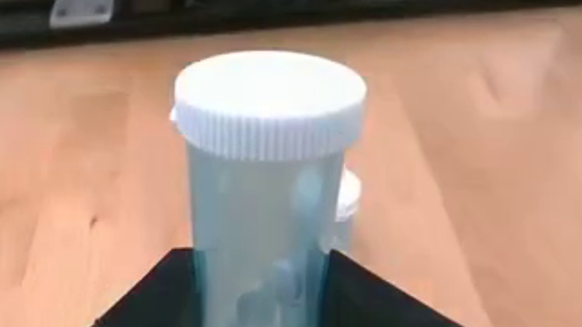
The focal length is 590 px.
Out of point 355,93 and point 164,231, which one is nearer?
point 355,93

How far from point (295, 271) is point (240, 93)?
0.091 feet

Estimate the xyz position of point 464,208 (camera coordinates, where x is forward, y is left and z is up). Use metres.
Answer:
(0.343, -0.094, -0.025)

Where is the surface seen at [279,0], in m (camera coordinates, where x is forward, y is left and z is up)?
(0.465, 0.011, 0.127)

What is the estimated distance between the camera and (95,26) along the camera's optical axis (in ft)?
1.475

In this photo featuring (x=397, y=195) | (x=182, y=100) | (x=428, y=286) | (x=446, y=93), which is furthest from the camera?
(x=446, y=93)

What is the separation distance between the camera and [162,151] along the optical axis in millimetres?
372

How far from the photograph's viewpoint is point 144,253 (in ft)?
1.029

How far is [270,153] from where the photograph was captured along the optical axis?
0.074m

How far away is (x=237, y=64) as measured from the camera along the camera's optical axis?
8.6 centimetres

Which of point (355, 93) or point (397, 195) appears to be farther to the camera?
point (397, 195)

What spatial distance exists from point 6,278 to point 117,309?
261 millimetres

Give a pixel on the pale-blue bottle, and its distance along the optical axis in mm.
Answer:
(264, 233), 82 mm

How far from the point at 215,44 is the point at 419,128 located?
173 mm

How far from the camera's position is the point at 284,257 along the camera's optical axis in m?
0.085

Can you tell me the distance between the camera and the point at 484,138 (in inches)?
15.10

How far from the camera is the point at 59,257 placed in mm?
310

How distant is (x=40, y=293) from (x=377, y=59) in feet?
0.936
